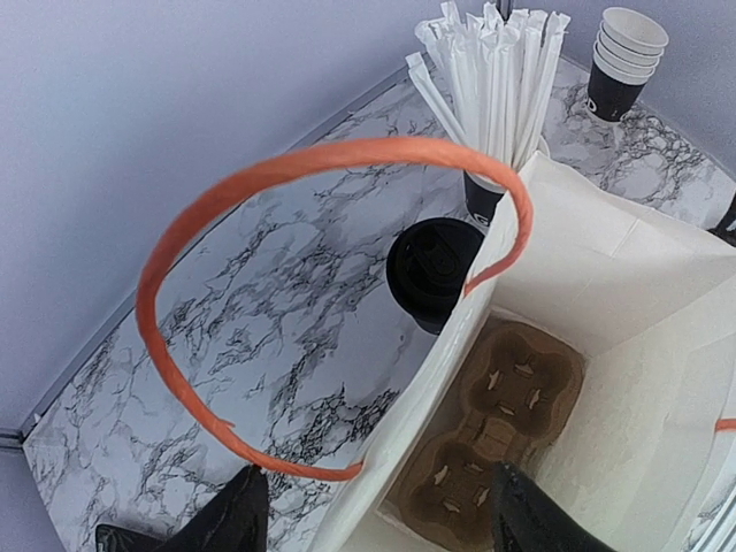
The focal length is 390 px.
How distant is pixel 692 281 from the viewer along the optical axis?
0.540ft

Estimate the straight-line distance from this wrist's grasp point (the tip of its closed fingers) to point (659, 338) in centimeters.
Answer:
20.8

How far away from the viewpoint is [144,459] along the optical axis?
15.43 inches

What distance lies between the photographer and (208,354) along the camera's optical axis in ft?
1.405

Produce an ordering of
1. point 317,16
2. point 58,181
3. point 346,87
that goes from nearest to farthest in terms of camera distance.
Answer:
point 58,181 < point 317,16 < point 346,87

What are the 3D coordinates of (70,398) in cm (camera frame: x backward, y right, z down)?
(-43.9, -45.4, 17.1)

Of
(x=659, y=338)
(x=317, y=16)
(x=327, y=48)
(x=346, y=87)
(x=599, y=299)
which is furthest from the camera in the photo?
(x=346, y=87)

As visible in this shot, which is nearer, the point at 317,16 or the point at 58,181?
the point at 58,181

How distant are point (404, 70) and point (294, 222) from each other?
1.010ft

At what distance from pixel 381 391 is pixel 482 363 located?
107mm

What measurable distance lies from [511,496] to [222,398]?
396mm

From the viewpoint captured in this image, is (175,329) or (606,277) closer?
(606,277)

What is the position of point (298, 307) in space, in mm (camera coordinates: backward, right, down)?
(-432, -87, 27)

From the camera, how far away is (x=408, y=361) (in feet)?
1.283

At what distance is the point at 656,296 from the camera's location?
19.1 centimetres

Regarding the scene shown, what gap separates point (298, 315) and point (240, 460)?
0.176m

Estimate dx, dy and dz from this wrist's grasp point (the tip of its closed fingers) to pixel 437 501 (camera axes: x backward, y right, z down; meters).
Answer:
(-0.215, 0.055, 0.142)

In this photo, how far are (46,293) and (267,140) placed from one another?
1.205ft

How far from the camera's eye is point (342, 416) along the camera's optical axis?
1.250 feet

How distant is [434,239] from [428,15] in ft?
1.467

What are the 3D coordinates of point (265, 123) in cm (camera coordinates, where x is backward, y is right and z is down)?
(-47.6, -14.7, -21.4)

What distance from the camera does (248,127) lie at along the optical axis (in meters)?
0.461

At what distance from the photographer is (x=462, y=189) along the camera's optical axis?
454 mm

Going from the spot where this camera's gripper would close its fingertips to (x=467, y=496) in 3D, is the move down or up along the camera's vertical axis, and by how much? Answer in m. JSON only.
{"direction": "down", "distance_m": 0.137}

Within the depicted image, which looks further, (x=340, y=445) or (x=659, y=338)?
(x=340, y=445)

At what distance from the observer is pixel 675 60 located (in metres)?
0.406

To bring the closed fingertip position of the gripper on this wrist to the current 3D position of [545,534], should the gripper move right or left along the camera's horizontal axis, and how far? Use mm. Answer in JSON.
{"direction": "right", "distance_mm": 31}
